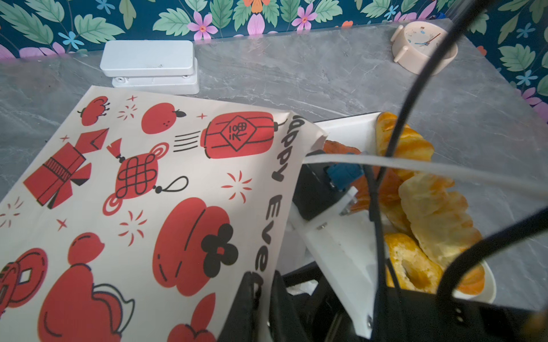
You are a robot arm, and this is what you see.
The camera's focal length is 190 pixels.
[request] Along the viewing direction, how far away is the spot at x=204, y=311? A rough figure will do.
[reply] The camera is 11 centimeters from the spot at x=204, y=311.
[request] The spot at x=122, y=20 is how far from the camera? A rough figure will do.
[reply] About 38 centimeters.
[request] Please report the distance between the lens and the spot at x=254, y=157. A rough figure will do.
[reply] About 15 centimeters from the camera.
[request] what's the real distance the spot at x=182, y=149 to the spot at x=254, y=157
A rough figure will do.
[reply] Just about 7 centimeters.
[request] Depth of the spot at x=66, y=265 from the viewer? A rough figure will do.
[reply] That's 14 centimeters.
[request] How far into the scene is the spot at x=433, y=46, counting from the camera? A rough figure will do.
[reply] Approximately 43 centimeters.
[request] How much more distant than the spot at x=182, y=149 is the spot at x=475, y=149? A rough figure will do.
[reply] I'd say 20 centimeters.
